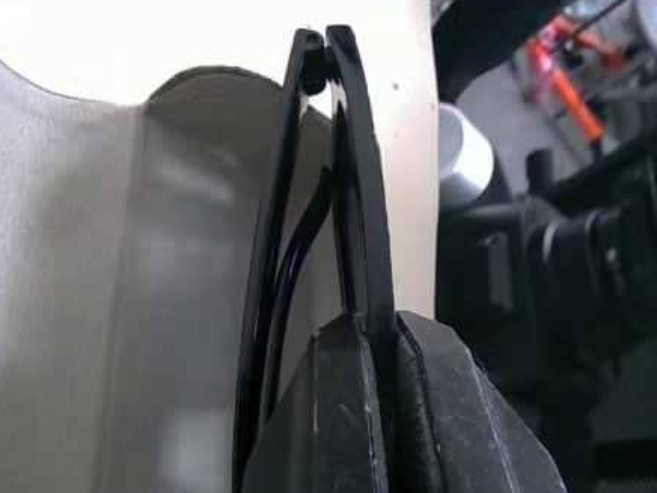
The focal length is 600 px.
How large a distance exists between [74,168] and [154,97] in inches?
0.96

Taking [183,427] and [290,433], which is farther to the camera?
[183,427]

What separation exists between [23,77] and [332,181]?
0.184ft

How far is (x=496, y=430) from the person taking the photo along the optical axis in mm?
65

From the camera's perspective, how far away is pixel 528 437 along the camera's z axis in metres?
0.066

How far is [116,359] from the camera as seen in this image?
96mm

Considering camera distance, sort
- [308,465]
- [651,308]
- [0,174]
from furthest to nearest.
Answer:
1. [651,308]
2. [0,174]
3. [308,465]

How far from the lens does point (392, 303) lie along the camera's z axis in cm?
8.5

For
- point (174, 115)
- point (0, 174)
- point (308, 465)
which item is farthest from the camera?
point (174, 115)

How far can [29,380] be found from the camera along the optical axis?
86 millimetres

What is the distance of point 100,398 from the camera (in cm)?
9.2

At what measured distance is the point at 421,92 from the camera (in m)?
0.214

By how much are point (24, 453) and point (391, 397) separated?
5.3cm

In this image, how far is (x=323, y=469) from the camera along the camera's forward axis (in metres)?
0.060

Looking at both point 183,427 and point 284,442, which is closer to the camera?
point 284,442

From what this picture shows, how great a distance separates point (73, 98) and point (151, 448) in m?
0.063

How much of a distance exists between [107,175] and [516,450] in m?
0.082

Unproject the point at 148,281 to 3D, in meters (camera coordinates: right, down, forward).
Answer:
(-0.032, 0.006, 0.105)

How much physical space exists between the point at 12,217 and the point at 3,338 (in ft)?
0.063

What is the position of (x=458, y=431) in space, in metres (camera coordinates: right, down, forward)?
(0.014, 0.020, 0.064)

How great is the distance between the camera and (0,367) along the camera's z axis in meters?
0.084

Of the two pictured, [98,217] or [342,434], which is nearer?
[342,434]

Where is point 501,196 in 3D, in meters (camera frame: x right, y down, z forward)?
(0.119, -0.034, 0.411)
